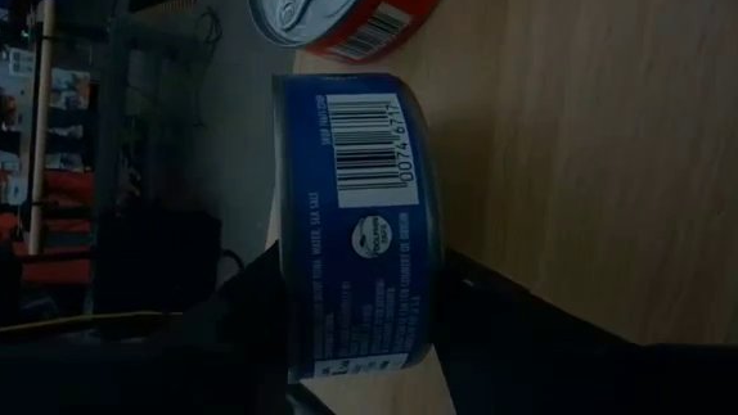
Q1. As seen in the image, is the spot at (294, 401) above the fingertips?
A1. no

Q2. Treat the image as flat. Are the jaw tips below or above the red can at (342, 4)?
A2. below

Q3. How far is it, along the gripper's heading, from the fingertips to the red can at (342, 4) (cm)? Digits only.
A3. 5.1

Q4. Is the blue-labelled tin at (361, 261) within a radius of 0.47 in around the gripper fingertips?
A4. no

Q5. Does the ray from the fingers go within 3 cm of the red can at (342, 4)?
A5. no

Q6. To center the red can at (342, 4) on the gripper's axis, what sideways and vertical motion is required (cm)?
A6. left: 0.6, then up: 6.5

